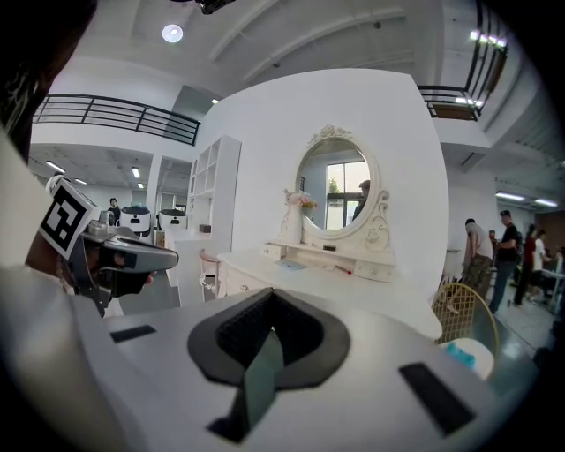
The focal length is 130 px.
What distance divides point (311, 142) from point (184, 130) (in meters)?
3.882

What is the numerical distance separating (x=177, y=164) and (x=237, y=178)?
9.422 feet

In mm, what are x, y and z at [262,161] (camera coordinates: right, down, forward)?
(-148, -579, 1115)

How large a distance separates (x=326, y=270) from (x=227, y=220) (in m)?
1.104

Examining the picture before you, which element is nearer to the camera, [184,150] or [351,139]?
[351,139]

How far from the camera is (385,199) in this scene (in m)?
0.543

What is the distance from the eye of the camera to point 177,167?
2943mm

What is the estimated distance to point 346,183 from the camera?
69.9 cm

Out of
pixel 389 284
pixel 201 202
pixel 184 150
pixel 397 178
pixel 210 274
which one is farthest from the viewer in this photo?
pixel 184 150

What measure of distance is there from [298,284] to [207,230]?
1.485 metres

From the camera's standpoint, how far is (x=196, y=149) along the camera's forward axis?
2695 millimetres

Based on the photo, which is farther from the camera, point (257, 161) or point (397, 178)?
point (257, 161)

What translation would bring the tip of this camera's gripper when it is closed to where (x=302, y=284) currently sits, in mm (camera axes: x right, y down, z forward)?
(91, 162, 353)

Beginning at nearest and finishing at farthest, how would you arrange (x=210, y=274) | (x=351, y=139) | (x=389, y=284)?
(x=389, y=284)
(x=351, y=139)
(x=210, y=274)

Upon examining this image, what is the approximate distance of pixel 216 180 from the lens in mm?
1211

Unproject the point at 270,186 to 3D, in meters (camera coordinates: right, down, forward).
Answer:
(-0.069, -0.315, 1.040)

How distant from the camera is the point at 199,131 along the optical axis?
2.750 meters

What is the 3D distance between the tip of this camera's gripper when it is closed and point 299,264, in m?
0.595

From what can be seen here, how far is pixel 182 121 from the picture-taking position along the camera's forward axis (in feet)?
8.527

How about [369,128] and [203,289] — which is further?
[203,289]

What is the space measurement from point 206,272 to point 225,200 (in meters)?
0.719

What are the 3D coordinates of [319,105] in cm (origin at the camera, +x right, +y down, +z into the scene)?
(28.7, -86.9, 74.5)

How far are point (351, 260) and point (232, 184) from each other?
51.02 inches

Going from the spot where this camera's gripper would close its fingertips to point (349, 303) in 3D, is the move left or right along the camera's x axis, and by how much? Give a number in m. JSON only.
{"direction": "right", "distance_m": 0.215}

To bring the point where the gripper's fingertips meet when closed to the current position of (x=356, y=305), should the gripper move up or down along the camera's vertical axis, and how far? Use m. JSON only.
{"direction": "down", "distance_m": 0.179}

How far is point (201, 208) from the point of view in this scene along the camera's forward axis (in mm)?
1697

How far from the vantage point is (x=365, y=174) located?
0.625m
